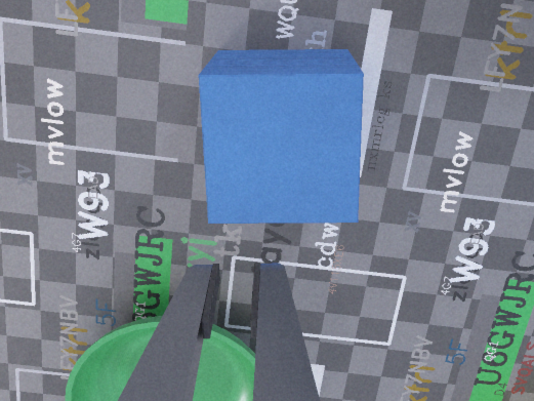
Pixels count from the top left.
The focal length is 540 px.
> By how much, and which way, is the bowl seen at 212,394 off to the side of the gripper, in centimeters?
It's 2.9cm to the left.
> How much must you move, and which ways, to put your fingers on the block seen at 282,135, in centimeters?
1.0cm to the right, 0.0cm up and 8.6cm forward to get there.
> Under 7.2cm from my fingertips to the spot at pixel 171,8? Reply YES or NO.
NO.
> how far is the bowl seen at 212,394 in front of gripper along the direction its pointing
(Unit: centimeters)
13.5cm more.
